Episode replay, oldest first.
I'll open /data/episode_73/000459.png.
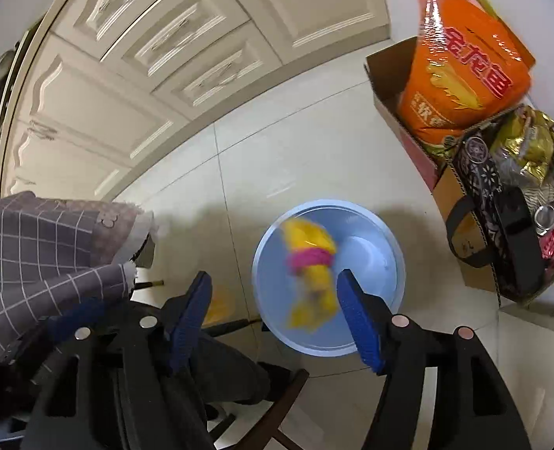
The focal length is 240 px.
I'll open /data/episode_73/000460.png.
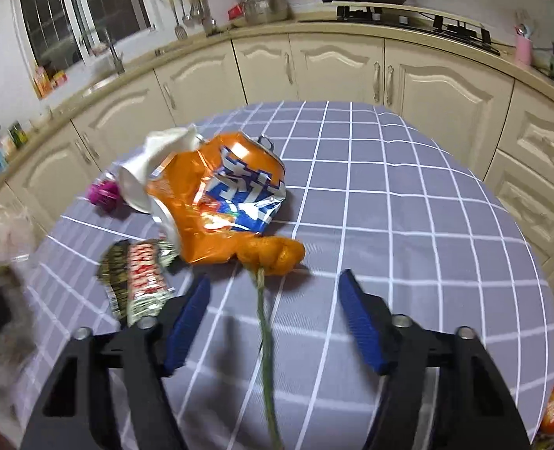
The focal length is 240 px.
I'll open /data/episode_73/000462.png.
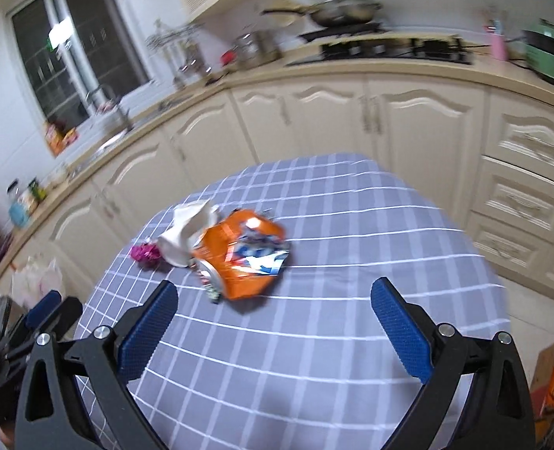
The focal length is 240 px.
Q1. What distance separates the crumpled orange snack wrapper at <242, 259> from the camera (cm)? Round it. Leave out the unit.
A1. 25

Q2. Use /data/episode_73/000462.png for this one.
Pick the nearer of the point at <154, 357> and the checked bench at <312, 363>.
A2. checked bench at <312, 363>

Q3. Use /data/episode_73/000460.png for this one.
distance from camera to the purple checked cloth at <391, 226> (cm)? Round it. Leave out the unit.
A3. 16

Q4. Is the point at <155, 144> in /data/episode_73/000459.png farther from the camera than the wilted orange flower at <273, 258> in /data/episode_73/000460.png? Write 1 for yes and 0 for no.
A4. 1

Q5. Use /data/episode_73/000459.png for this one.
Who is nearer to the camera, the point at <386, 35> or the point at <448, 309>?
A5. point at <448, 309>

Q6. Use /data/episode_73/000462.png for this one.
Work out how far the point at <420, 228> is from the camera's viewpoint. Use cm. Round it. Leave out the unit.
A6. 23

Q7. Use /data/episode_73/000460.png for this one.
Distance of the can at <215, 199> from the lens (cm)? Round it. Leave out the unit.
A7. 16

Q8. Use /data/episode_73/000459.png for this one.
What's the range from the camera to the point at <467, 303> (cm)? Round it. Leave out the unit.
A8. 44

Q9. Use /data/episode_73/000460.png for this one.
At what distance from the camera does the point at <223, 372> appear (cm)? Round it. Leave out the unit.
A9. 12

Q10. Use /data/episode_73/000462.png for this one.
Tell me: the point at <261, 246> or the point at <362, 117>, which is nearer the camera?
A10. point at <261, 246>

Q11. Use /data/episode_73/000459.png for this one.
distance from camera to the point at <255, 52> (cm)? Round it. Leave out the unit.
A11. 61

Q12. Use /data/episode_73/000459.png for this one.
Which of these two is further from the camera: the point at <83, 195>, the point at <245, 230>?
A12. point at <83, 195>

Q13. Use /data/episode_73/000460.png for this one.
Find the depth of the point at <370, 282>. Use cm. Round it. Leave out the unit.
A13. 14

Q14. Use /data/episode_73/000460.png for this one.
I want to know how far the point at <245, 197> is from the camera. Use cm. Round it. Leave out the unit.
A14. 16

